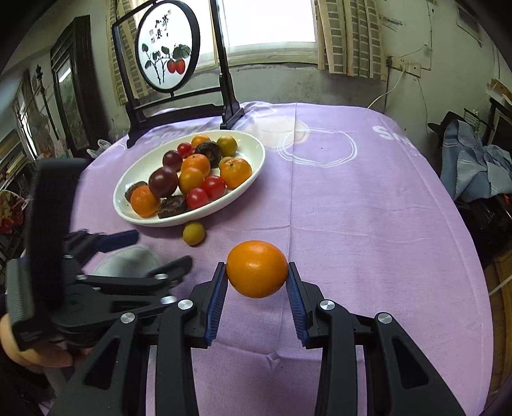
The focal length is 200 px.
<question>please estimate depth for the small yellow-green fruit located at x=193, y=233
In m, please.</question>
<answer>0.208 metres.</answer>
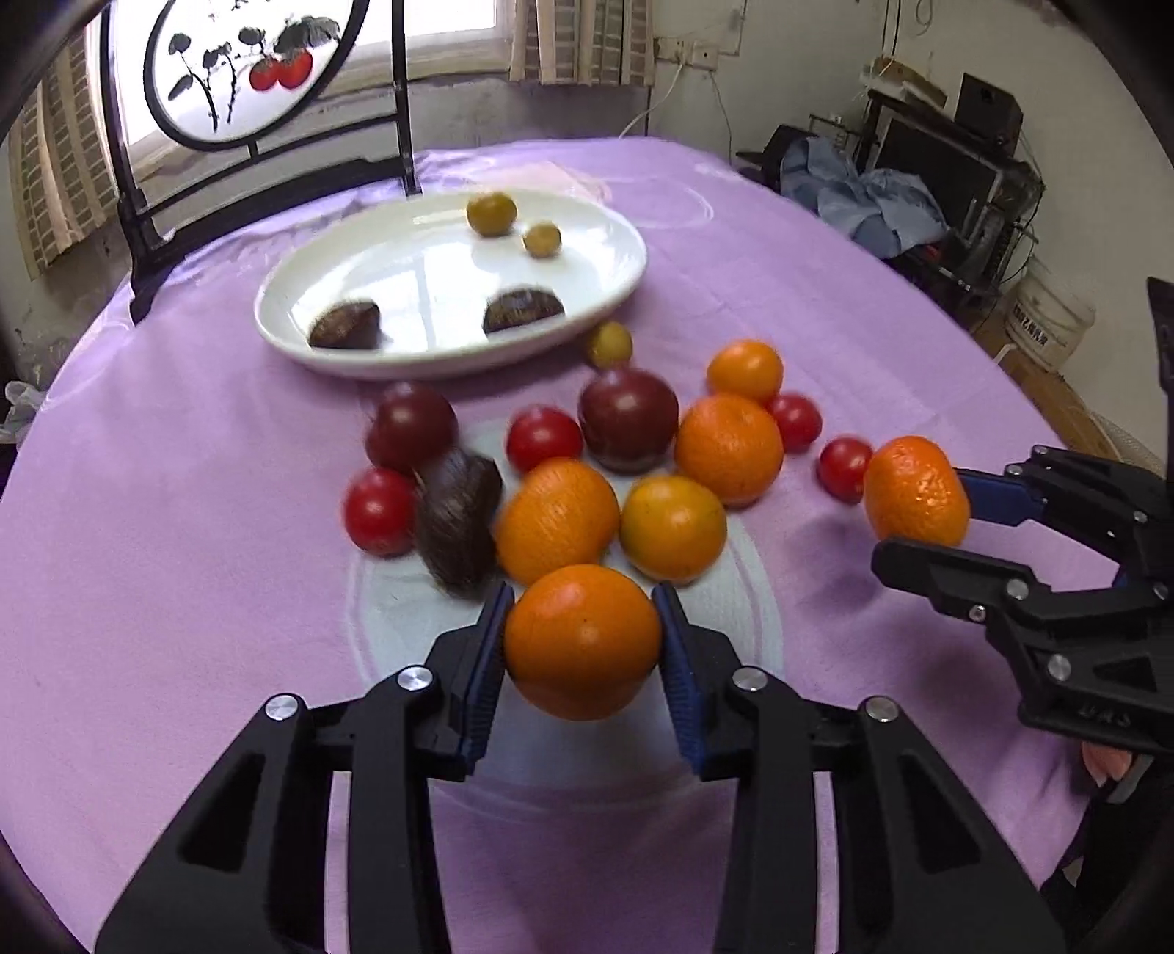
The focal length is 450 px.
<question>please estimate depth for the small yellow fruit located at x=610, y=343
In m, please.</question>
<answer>0.217 metres.</answer>
